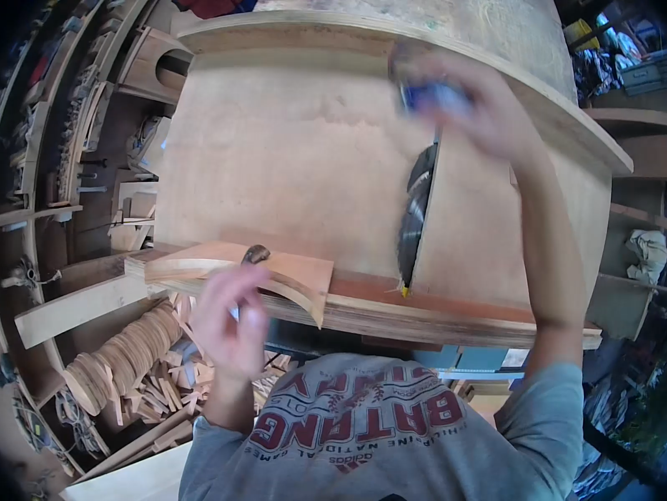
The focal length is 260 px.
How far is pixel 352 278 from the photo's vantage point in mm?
479

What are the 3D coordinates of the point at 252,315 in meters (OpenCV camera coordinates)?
(-0.064, 0.051, 0.192)

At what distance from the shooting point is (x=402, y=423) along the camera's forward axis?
247mm

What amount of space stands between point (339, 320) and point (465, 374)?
0.44m

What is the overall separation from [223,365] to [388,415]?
21.0cm

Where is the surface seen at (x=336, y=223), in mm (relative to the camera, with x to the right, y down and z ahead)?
(6, -51, 481)

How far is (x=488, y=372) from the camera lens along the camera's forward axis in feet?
1.87

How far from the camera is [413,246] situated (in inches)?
19.47

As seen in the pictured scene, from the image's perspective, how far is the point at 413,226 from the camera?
0.47m

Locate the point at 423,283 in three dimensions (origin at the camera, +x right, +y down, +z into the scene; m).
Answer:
(0.181, 0.067, 0.493)

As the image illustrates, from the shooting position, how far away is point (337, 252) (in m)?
0.49

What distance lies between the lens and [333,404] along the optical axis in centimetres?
32.9

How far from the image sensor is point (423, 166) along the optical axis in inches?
17.94

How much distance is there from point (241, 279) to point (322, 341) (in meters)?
0.39

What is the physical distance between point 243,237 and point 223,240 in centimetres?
4.6

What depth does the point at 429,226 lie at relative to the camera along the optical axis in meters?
0.48

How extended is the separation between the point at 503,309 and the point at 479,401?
65.4 cm
